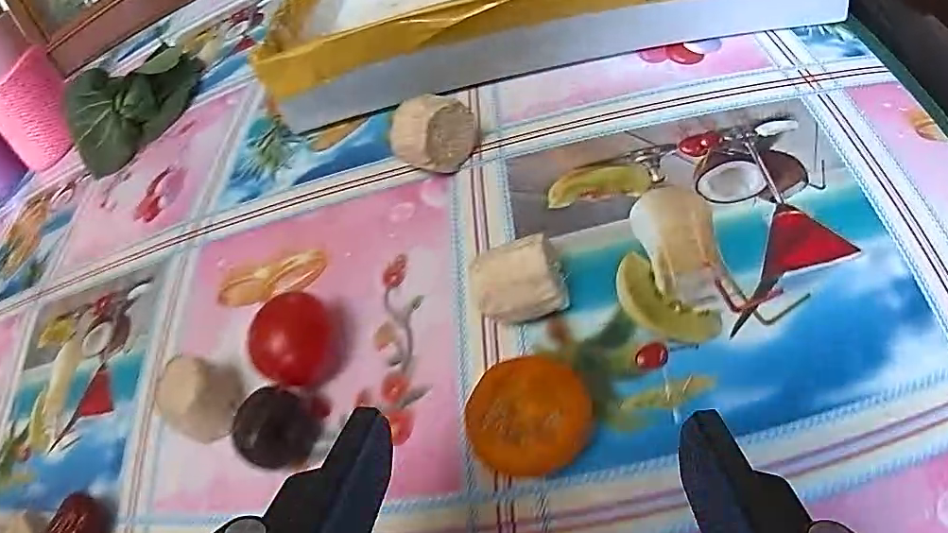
To get to the orange at column 528, row 418 in this view, which way must the yellow-rimmed box at column 334, row 60 slide, left or right?

right

To drag the yellow-rimmed box at column 334, row 60 across to the red tomato at column 292, row 337, does it go up or down in the image?

down

Given the orange at column 528, row 418, is the red tomato at column 292, row 337 down or up from it in the picture?

up

With respect to the picture, does the red tomato at column 292, row 337 head down or up to reach the dark fruit at column 276, row 431?

down

Looking at the yellow-rimmed box at column 334, row 60, would the dark fruit at column 276, row 431 have to come closer to the camera or go farther from it to end up there?

farther

The yellow-rimmed box at column 334, row 60 is the goal; which way does the orange at column 528, row 418 move relative to the camera: farther or closer?

farther

In the photo, is the orange at column 528, row 418 further right or further left than the dark fruit at column 276, row 431?

right

